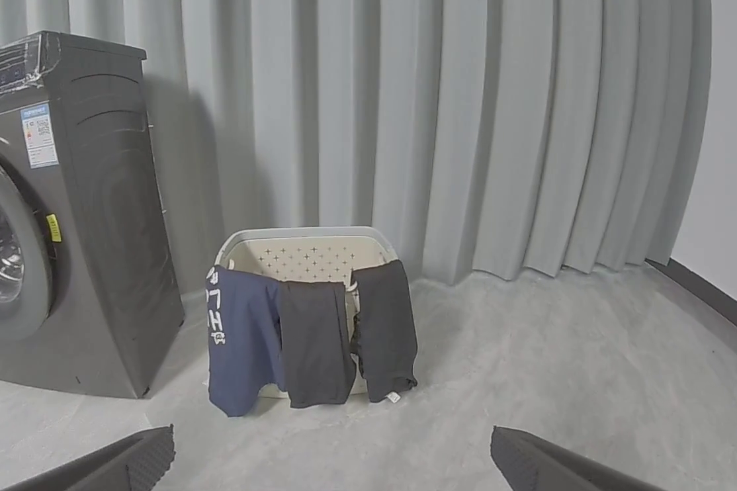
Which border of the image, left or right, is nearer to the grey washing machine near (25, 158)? left
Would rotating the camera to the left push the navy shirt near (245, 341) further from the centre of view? no
